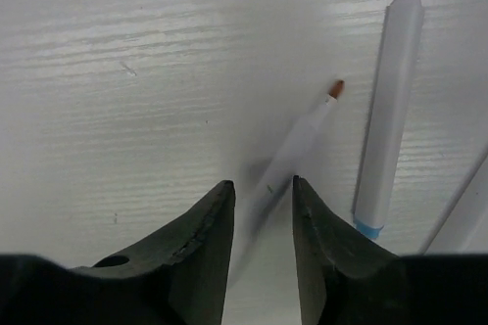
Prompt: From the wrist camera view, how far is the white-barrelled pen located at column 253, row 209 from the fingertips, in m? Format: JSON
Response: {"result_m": 0.021}

